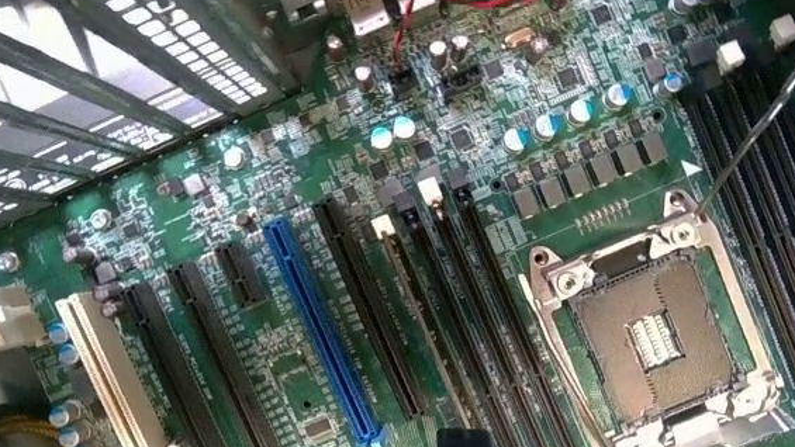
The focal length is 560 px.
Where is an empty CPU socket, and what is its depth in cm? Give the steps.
Pixel: (654, 332)
Opposite edges: (564, 378), (747, 303)
Size in the image = √((747 − 564)² + (378 − 303)²) = 198 px
Real size ≈ 7.7 cm
Depth = focal length × real size / size in the image = 560 × 7.7 / 198 = 21.8 cm
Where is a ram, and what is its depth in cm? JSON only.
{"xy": [427, 329], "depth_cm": 21.5}
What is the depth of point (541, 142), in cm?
21.2
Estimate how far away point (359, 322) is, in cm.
21.8
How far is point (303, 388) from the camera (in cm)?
22.1
